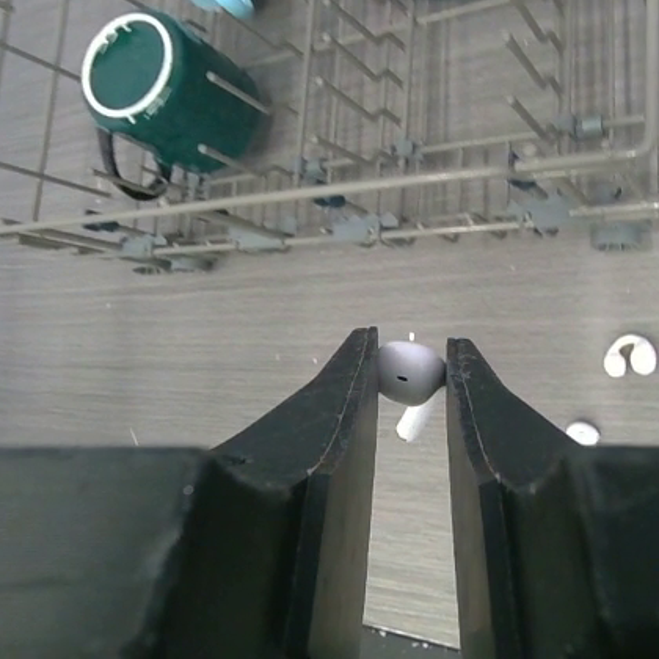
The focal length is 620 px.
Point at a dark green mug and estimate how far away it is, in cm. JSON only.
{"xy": [154, 80], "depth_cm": 37.6}
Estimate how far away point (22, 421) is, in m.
0.592
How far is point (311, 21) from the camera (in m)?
0.443
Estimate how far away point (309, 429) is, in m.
0.087
